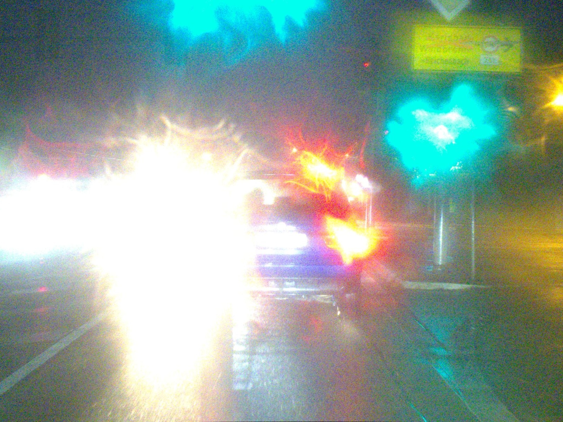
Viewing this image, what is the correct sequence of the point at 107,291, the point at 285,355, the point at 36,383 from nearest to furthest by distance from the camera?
the point at 36,383, the point at 285,355, the point at 107,291

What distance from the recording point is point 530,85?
2267 cm

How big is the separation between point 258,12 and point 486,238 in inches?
261

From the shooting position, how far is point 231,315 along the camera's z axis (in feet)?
41.0

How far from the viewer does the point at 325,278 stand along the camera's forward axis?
1243 centimetres

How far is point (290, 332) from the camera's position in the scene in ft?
40.9

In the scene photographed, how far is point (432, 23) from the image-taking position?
22772 millimetres

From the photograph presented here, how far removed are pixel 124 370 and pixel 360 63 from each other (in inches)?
552

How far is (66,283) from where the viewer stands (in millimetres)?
18711

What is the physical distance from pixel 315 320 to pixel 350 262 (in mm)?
697

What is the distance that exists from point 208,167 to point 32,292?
17.3 ft

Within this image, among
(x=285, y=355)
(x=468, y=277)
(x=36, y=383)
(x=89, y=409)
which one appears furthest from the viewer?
(x=468, y=277)

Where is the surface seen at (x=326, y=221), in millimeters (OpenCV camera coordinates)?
(465, 110, 12486)

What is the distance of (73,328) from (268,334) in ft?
7.07

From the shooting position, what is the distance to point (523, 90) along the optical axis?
74.5 feet

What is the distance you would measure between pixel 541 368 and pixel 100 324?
5.22 meters

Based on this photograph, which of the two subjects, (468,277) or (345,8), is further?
(345,8)

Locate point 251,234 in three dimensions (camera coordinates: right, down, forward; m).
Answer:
(-0.31, 0.25, 12.50)

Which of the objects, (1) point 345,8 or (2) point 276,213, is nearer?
(2) point 276,213

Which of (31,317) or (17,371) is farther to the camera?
(31,317)

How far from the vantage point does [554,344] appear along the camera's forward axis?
11903 millimetres

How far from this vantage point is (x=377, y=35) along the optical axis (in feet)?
75.1

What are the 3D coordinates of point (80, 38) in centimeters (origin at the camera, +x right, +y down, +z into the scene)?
(-567, -485, 3406)
